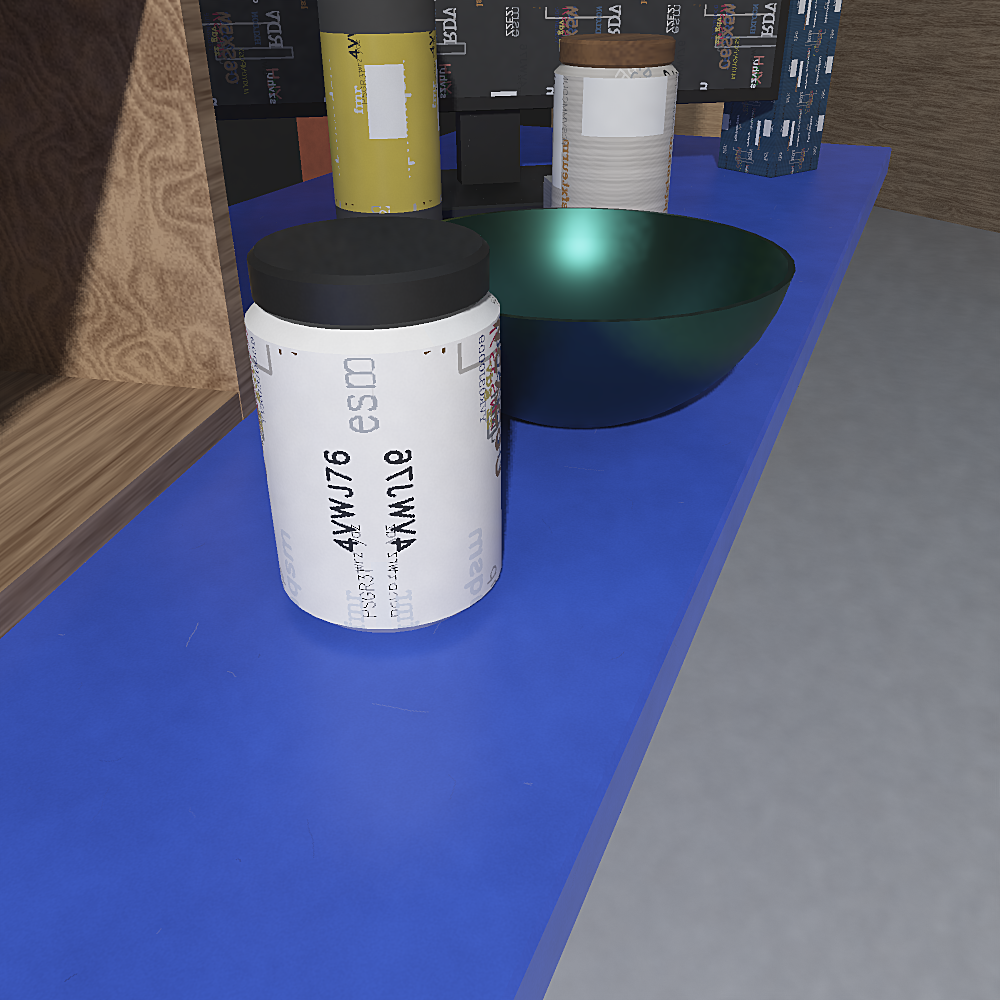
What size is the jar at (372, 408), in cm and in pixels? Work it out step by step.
Physical span ≈ 13.0 cm
Edges: (370, 217), (375, 632)
Span in the image = √((375 - 370)² + (632 - 217)²) = 415 px
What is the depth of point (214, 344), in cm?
43.6
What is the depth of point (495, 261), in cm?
52.3
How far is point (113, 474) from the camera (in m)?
0.374
